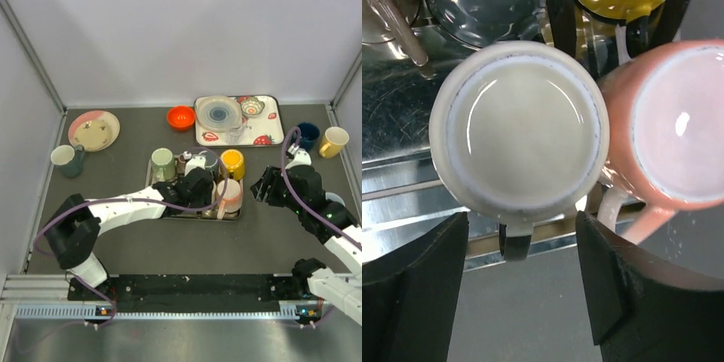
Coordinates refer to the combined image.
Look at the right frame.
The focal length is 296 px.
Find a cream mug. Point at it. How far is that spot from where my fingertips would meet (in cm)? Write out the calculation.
Where the fingertips would meet: pixel (520, 219), depth ~ 14.9 cm
Cream mug: pixel (519, 128), depth ~ 12.8 cm
Forward = object depth - fingertip depth = 12.8 - 14.9 = -2.1 cm
Right of the fingertips ~ -0.1 cm
Down from the fingertips ~ -4.2 cm
Distance = sqrt(forward**2 + right**2 + down**2) = sqrt((-2.1)**2 + (-0.1)**2 + (-4.2)**2) = 4.7 cm
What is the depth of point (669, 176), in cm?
13.6
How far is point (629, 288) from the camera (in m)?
0.07
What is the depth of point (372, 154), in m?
0.20
